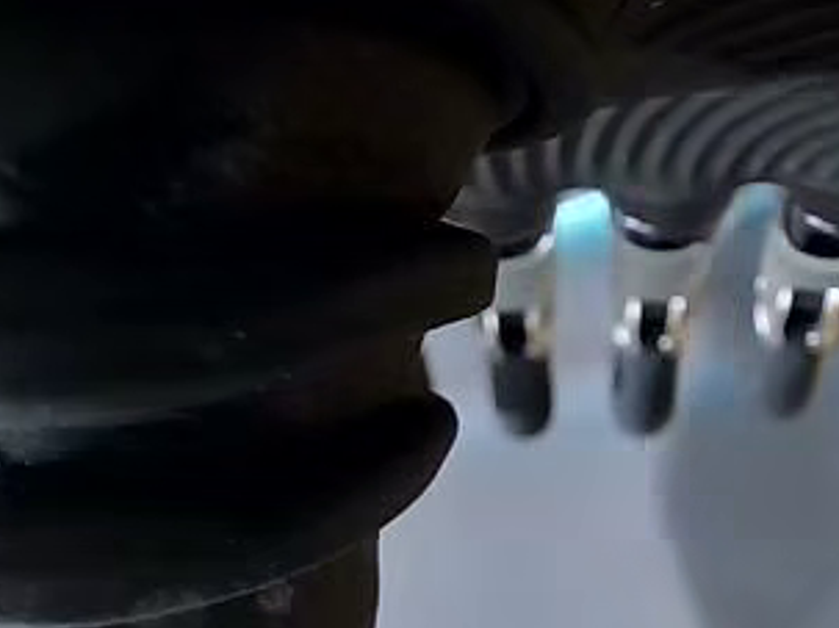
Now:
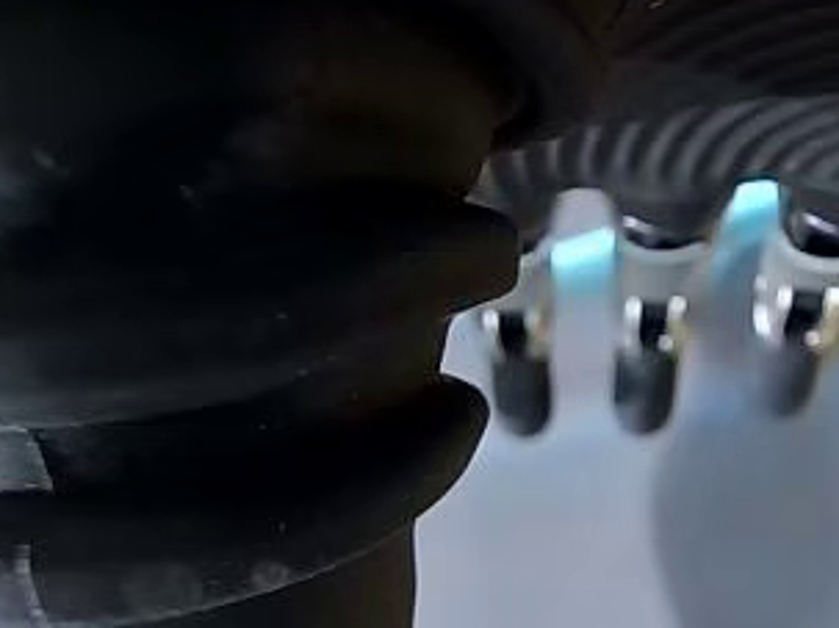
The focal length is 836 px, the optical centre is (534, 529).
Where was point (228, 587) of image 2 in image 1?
on the gripper
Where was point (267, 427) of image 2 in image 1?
on the gripper
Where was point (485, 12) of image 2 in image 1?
on the gripper
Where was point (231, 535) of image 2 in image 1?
on the gripper
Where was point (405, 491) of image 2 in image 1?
on the gripper
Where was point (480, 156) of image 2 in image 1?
on the gripper
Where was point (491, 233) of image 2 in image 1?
on the gripper
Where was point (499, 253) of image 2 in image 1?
on the gripper
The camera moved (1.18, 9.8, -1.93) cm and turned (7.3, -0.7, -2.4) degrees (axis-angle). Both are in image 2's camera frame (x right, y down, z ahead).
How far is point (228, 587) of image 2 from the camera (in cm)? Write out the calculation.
In image 1: it moves with the camera, so can't triangulate
Depth ~ 6.2 cm
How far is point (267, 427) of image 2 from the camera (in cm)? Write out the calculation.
In image 1: it moves with the camera, so can't triangulate
Depth ~ 6.2 cm
